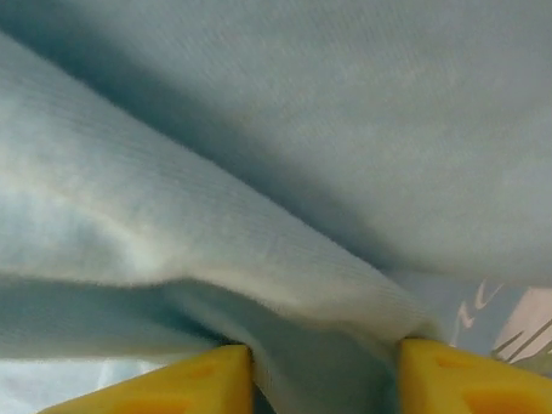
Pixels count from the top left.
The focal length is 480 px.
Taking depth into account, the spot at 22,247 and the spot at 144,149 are 3 cm apart.
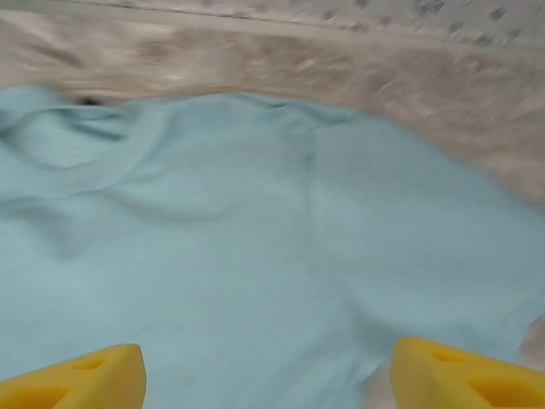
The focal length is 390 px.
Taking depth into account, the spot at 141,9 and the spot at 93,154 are 15 cm apart.
